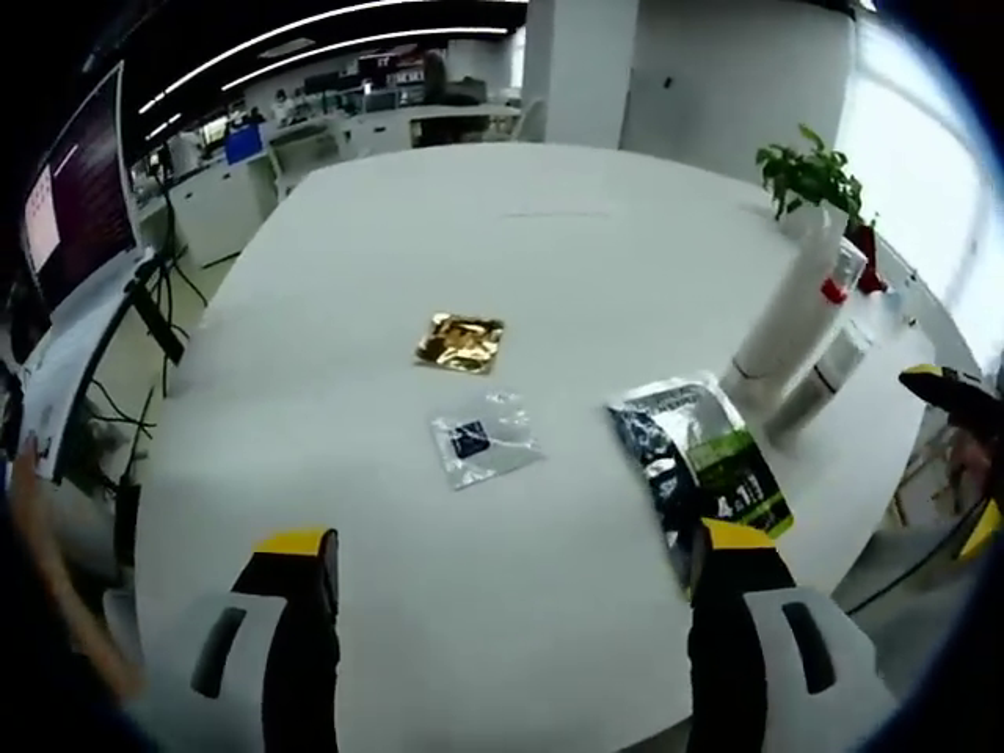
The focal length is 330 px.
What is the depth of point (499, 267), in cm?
35.3
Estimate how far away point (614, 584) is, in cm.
15.8
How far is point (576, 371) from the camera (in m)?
0.261
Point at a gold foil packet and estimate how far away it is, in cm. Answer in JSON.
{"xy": [461, 344], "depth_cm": 27.5}
